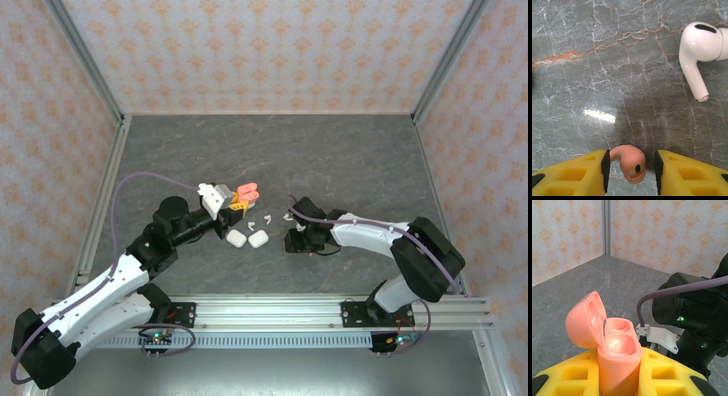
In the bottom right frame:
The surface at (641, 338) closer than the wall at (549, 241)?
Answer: Yes
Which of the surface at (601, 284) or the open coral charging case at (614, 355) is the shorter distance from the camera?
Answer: The open coral charging case at (614, 355)
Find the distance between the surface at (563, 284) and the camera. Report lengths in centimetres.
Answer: 60.8cm
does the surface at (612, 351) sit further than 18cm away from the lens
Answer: No
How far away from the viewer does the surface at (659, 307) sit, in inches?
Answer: 8.8in
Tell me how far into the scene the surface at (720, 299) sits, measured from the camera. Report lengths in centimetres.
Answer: 20.1cm
